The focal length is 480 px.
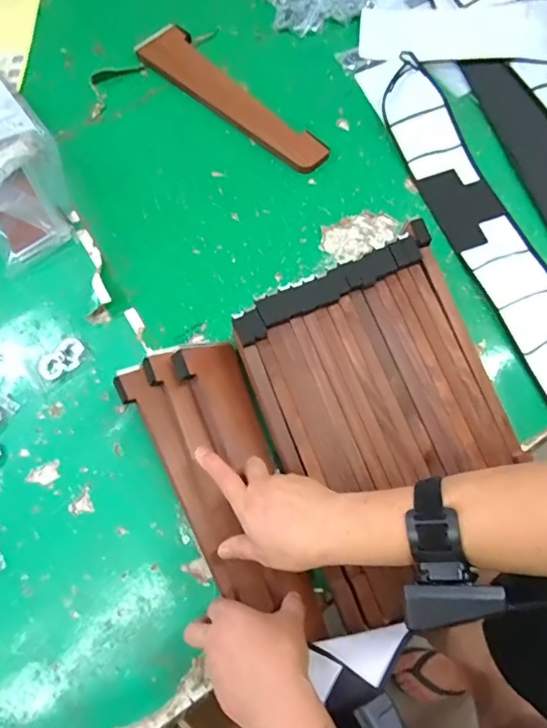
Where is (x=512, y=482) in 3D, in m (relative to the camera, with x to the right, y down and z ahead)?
(0.162, 0.080, 0.323)

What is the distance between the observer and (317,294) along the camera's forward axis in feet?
1.801

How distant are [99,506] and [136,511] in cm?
4.3

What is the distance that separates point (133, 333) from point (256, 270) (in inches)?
7.20

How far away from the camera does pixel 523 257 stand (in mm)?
641

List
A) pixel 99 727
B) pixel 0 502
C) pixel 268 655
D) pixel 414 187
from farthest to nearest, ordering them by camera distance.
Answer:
1. pixel 414 187
2. pixel 0 502
3. pixel 99 727
4. pixel 268 655

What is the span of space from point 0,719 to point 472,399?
589 millimetres

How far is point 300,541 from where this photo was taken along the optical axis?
1.272 feet

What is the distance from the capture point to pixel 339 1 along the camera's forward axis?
78.6 cm

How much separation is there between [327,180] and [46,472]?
21.21 inches

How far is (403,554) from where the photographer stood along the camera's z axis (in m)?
0.350

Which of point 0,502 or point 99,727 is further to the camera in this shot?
point 0,502

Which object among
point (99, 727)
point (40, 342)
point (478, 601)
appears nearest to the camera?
point (478, 601)

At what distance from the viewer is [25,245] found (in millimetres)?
645

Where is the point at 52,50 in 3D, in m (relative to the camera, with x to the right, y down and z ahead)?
(-0.356, -0.506, 0.768)

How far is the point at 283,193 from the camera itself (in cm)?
68.8

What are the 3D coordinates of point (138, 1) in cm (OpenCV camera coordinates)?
(-22.7, -61.3, 80.3)

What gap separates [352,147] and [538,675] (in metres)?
0.724

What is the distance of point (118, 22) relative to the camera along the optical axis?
0.789 metres

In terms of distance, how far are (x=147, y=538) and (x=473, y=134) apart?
0.734m

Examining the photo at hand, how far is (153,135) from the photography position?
2.323 ft

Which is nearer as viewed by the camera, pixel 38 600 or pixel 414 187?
pixel 38 600

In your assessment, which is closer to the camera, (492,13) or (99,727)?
(99,727)
